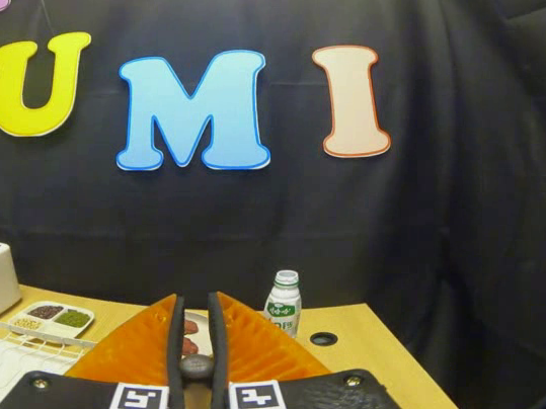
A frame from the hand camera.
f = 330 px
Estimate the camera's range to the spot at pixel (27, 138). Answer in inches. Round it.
25 inches
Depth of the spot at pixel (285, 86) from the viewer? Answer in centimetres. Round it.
70 centimetres
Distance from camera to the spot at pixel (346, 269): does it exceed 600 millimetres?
Yes
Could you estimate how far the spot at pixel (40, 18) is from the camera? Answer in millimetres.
589 millimetres
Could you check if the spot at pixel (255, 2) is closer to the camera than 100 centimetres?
Yes
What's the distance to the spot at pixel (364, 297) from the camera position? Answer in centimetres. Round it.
80 centimetres
